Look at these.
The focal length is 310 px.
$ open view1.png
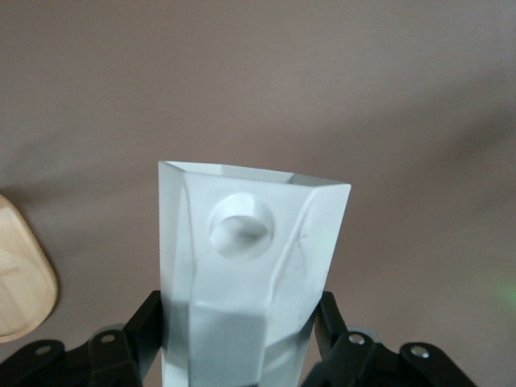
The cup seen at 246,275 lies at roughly 4.4 in from the camera.
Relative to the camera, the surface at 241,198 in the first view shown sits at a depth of 4.2 in.
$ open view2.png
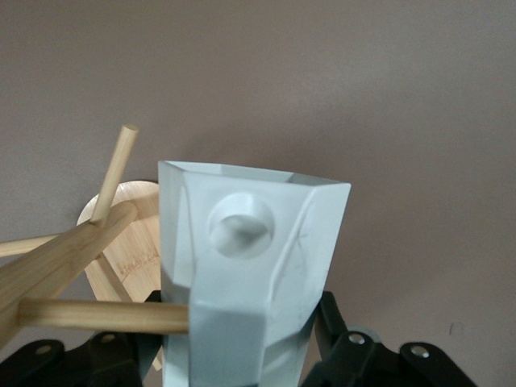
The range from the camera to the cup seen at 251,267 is 4.2 in.
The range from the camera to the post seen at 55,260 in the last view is 6.0 in.
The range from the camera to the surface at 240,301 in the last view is 4.1 in.
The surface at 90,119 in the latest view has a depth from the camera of 13.3 in.
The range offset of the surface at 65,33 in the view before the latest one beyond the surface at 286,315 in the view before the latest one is 11.1 in.
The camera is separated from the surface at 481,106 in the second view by 17.6 in.
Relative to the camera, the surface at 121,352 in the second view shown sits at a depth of 4.0 in.
